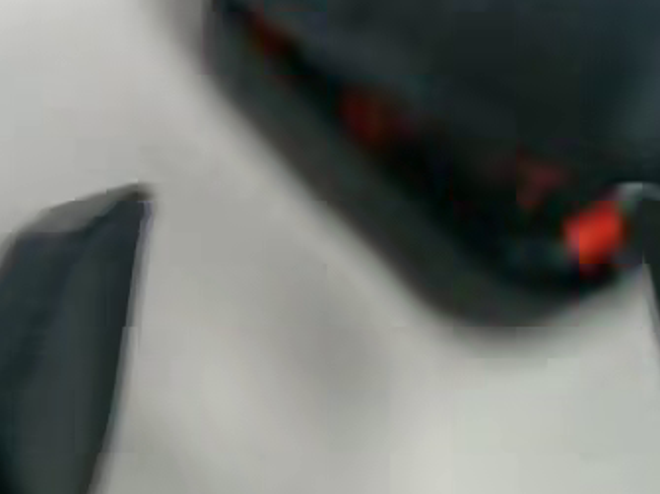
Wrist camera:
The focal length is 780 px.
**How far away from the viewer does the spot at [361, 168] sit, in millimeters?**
201 millimeters

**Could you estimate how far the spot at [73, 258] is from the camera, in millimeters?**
74 millimeters

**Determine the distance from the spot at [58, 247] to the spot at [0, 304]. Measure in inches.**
0.4 inches

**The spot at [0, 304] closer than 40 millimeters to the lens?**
no

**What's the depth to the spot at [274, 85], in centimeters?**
20.6 centimeters

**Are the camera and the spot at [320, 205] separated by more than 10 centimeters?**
yes

